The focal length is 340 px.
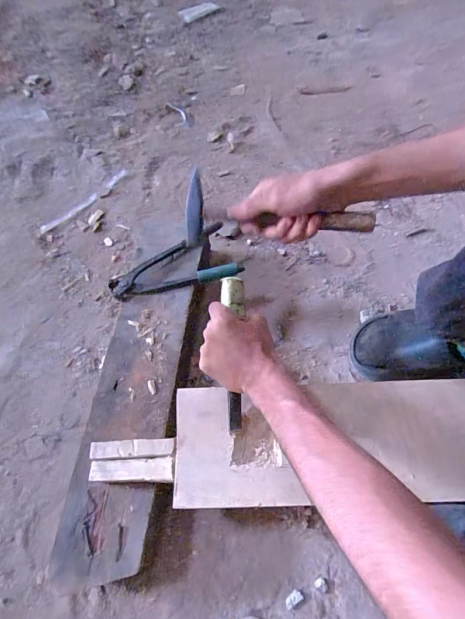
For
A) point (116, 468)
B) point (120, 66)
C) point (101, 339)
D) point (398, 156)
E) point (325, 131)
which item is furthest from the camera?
point (120, 66)

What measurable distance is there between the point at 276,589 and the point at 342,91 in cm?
103.3

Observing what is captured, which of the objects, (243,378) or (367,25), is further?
(367,25)

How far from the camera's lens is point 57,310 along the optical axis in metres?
0.64

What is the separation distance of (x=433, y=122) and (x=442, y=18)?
448mm

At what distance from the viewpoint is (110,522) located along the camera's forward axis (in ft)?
1.40

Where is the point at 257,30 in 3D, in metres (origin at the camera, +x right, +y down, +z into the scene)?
(0.069, -0.777, 0.961)

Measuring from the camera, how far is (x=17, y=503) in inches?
20.21

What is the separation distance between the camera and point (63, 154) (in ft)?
2.66

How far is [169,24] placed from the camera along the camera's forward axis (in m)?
1.00

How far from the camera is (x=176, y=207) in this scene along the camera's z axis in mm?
745

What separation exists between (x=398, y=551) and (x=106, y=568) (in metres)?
0.37

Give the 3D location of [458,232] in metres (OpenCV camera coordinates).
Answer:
(0.431, -0.147, 0.662)

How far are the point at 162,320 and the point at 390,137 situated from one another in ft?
2.24

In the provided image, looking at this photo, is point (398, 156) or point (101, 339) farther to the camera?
point (101, 339)

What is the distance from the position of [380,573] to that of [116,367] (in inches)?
16.30

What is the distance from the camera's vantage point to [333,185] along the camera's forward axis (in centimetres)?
37.6

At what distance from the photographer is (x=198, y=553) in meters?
0.49

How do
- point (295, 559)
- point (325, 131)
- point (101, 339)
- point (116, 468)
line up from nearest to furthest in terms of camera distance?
1. point (116, 468)
2. point (295, 559)
3. point (101, 339)
4. point (325, 131)

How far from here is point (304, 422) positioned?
0.977ft

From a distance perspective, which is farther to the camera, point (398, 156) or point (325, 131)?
point (325, 131)

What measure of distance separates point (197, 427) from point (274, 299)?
0.944 ft

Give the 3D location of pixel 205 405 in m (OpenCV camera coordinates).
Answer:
(-0.035, 0.123, 0.441)
